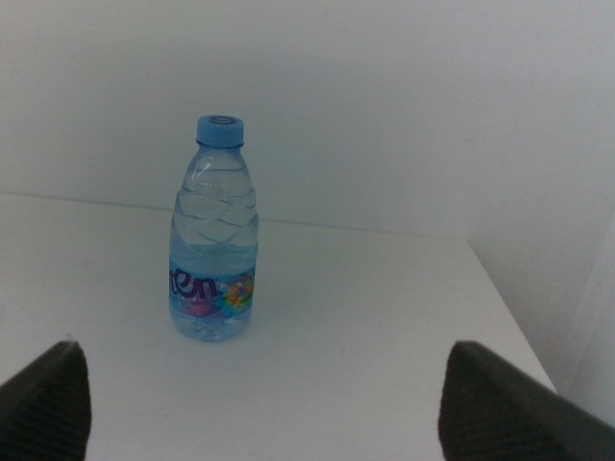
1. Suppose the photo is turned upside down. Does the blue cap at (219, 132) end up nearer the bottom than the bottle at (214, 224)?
Yes
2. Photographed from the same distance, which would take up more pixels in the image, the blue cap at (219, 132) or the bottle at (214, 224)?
The bottle
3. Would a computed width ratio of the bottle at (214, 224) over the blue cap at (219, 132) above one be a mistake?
No
